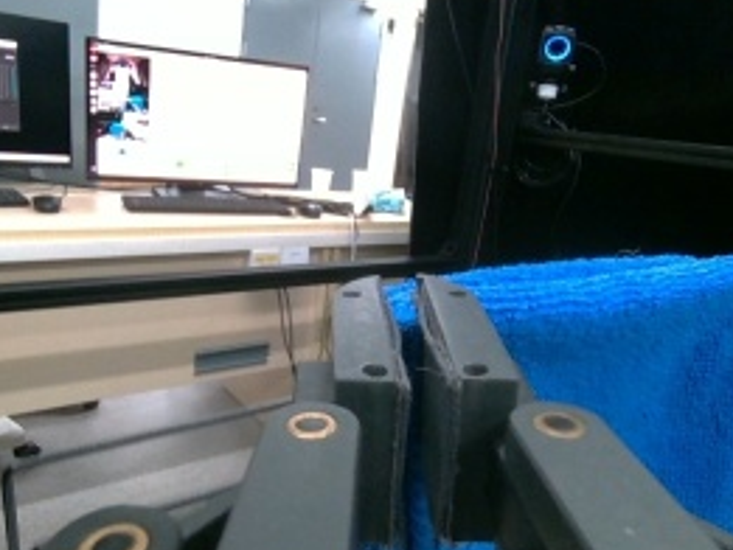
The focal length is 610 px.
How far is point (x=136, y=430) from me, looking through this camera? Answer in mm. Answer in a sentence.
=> The camera sees point (x=136, y=430) at a depth of 1856mm.
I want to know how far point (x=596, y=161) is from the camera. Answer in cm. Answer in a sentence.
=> Point (x=596, y=161) has a depth from the camera of 139.5cm.
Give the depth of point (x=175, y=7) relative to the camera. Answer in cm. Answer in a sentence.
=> From the viewpoint of this photo, point (x=175, y=7) is 391.0cm away.
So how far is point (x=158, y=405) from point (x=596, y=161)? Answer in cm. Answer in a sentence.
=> A straight line from point (x=158, y=405) to point (x=596, y=161) would be 153.9cm long.
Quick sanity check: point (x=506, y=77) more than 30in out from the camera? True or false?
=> True
